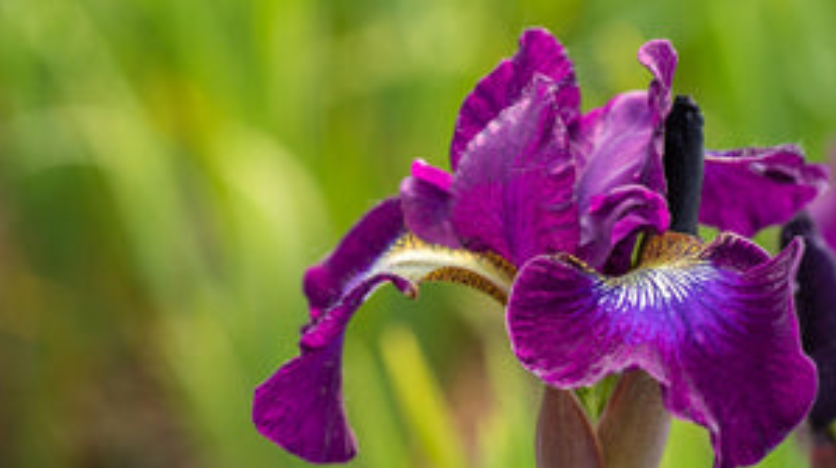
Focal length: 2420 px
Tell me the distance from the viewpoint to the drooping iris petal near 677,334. 13.4 inches
